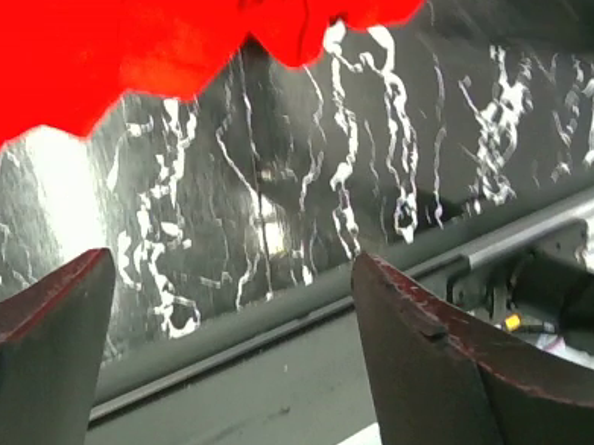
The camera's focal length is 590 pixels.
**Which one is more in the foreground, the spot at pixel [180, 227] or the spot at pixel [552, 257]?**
The spot at pixel [180, 227] is in front.

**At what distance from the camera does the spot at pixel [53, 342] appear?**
About 101 mm.

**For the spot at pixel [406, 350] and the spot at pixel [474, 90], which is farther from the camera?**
The spot at pixel [474, 90] is the more distant one.

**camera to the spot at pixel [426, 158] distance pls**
506 mm.

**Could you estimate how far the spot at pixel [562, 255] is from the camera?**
Maybe 637 mm.

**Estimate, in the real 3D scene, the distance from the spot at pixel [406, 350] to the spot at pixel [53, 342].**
It comes to 62 mm.

